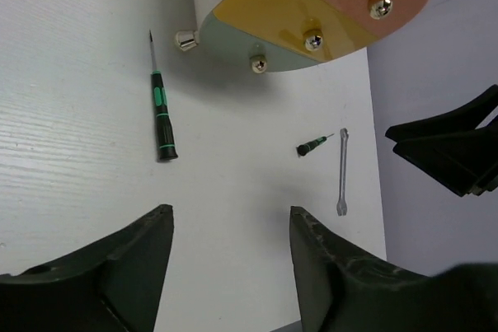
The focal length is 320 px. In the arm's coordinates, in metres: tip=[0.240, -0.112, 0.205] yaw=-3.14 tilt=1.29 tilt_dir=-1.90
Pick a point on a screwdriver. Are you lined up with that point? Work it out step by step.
Screwdriver: at (166, 151)
Spot straight below the gripper: (67, 231)
Gap right in the picture ≈ 0.082 m
Gap up in the picture ≈ 0.089 m
Picture right, in the arm's axes = (cos(yaw), sin(yaw)) = (cos(-3.14), sin(-3.14)) = (-1.000, -0.002)
Picture up, in the arm's axes = (-sin(yaw), cos(yaw)) = (0.002, -1.000)
Move = gap right × picture right + gap up × picture up = 0.082 × (-1.000, -0.002) + 0.089 × (0.002, -1.000) = (-0.082, -0.089) m
Goal = tip + move = (0.240, -0.112) + (-0.082, -0.089) = (0.158, -0.201) m
Length of the move = √((-0.082)² + (-0.089)²) = 0.121 m
Lined up (within 0.02 m)? 0.121 ≥ 0.02, so no
